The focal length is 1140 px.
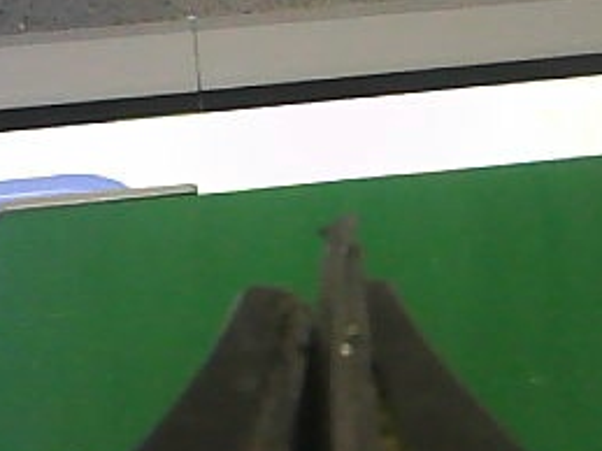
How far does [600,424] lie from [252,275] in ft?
0.424

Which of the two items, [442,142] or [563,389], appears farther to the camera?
[442,142]

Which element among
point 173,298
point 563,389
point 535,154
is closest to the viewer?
point 563,389

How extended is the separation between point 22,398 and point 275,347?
0.266m

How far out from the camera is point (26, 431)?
341mm

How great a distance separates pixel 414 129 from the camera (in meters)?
0.576

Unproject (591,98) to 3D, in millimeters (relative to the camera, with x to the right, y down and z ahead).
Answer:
(151, -66, 588)

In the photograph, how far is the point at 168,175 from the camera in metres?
0.555

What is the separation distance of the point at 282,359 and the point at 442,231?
30.8 cm

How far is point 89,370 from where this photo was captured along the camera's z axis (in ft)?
1.177

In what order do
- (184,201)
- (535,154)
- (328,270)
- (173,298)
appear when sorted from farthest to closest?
1. (535,154)
2. (184,201)
3. (173,298)
4. (328,270)

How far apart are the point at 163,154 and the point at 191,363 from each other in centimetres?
21.9

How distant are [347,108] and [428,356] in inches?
19.75

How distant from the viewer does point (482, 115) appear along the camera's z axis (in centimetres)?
58.2

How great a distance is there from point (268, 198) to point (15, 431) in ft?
0.423

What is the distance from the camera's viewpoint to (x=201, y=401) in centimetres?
9.3

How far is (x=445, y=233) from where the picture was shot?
40.1 centimetres

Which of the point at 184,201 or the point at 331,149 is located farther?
the point at 331,149

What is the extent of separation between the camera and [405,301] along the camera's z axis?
386 millimetres

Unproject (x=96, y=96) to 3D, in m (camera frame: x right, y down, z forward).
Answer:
(-0.108, -0.068, 0.596)

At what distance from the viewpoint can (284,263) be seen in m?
0.394

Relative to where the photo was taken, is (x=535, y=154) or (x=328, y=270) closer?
(x=328, y=270)

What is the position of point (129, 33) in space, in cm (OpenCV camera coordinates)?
(-8.7, -9.7, 57.2)
